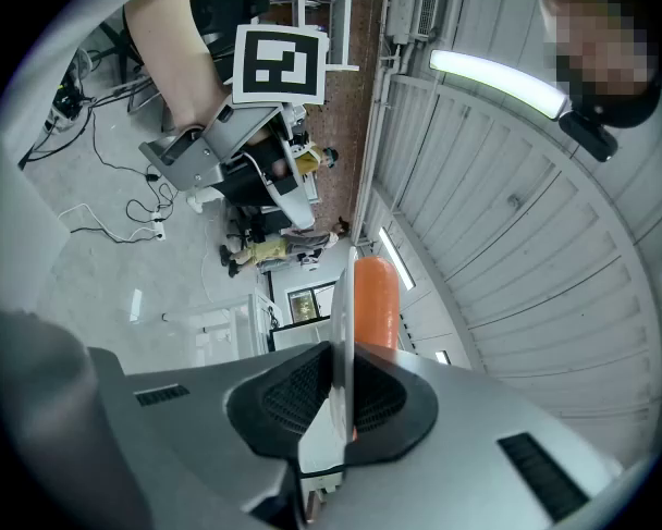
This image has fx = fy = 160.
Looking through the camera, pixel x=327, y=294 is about 4.51 metres away.
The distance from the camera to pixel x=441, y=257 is 2.03 metres.
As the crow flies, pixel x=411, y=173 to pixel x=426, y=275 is 1.55 metres.
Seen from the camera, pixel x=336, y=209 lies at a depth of 3.73 metres.
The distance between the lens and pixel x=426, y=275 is 2.14 metres.
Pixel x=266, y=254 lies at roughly 2.30 metres from the camera.
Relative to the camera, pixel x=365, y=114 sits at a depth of 2.06 metres.
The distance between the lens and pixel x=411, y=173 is 2.14 metres.
